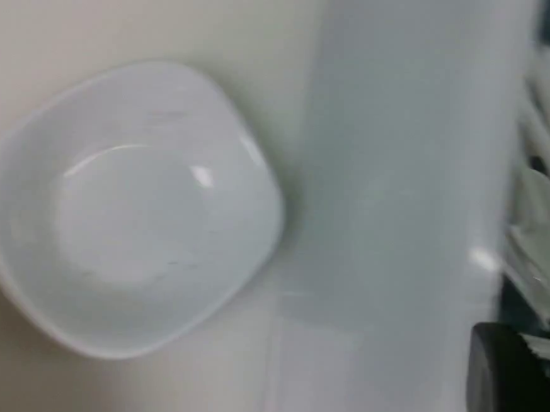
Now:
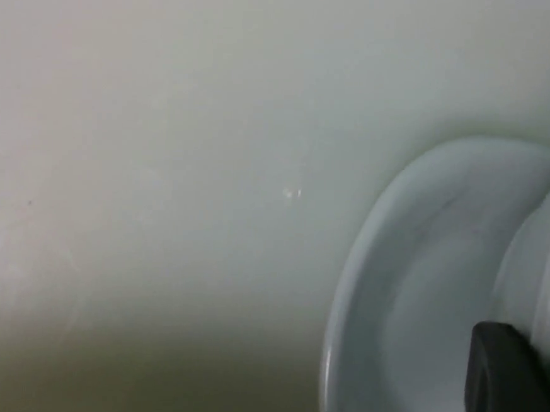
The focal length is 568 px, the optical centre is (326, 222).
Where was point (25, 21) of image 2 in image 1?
out of view
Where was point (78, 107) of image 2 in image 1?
out of view
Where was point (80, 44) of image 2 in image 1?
out of view
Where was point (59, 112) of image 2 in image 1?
out of view
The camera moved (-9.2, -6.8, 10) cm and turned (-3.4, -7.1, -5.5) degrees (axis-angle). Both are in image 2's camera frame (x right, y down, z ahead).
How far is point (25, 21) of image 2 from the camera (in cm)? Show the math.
Same point in image 1: out of view, so can't triangulate
Depth: about 15.1 cm
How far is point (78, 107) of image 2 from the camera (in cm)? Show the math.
Same point in image 1: out of view, so can't triangulate
Depth: about 15.8 cm
